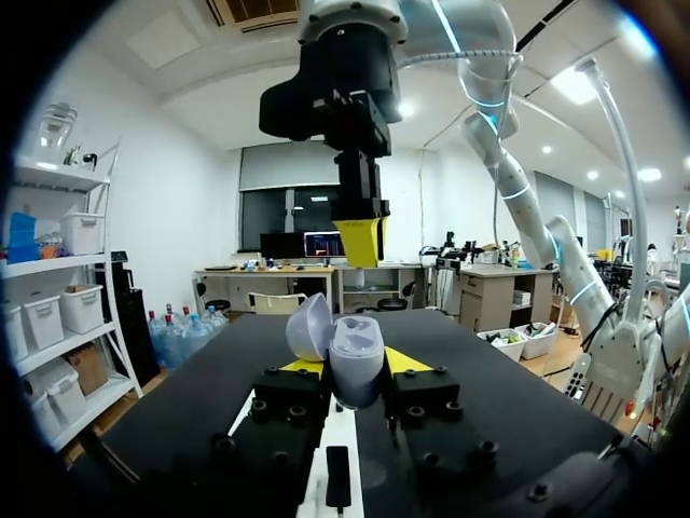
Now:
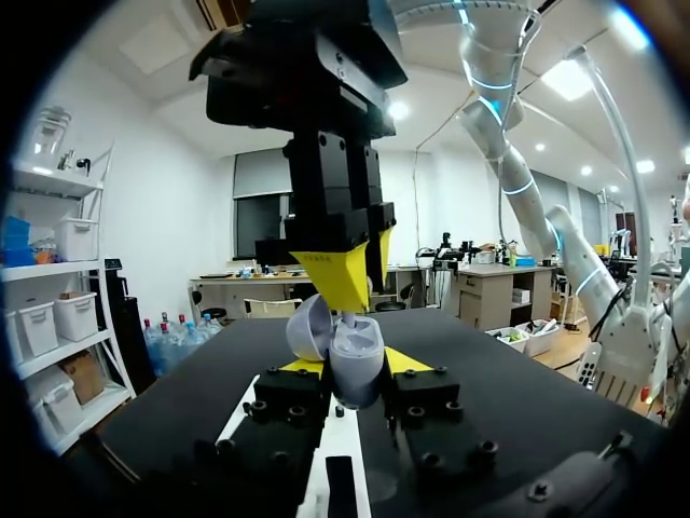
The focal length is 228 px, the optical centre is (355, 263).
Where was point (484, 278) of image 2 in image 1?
[485, 279]
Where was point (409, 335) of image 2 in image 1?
[408, 335]
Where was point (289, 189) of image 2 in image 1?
[295, 183]
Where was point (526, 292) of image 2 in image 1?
[527, 295]
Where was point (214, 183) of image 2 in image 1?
[220, 176]
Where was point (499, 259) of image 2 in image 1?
[502, 260]
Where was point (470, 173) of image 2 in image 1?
[476, 173]
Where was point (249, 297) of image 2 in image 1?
[253, 290]
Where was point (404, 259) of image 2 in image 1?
[408, 256]
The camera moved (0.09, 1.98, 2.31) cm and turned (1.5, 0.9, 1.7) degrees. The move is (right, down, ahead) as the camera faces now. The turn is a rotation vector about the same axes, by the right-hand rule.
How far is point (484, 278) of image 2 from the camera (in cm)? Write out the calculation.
Match in image 1: (485, 279)
Lens distortion: too large to triangulate
Depth ≈ 158.0 cm
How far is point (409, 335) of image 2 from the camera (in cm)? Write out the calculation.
Match in image 1: (408, 335)
Lens distortion: small
Without the rotation = (408, 335) rotated by (-1.5, -0.9, -1.7) degrees = (407, 340)
Shift in y = 340 - 335 = 5 px, too small to triangulate
Depth ≈ 51.3 cm
